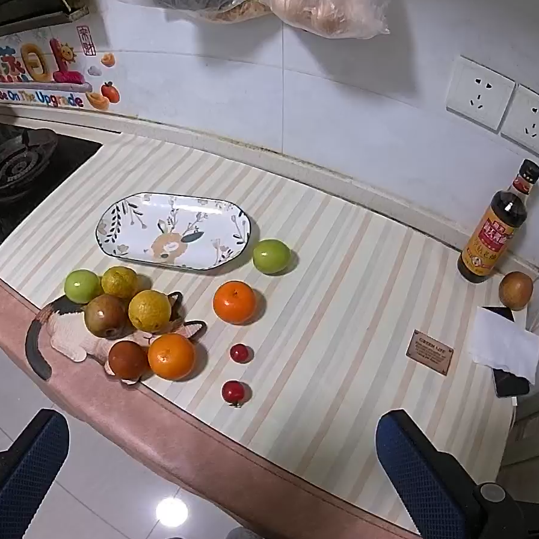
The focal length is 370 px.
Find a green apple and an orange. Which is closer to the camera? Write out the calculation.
Green apple: at (271, 256), depth ~ 55.6 cm
Orange: at (171, 357), depth ~ 48.4 cm
Depths: 48.4 < 55.6
Closer: orange
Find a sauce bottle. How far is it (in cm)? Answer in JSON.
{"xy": [495, 226], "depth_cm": 44.2}
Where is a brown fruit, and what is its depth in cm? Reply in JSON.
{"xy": [515, 289], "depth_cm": 48.3}
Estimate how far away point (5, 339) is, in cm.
57.6
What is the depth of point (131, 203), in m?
0.68
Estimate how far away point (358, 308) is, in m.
0.55
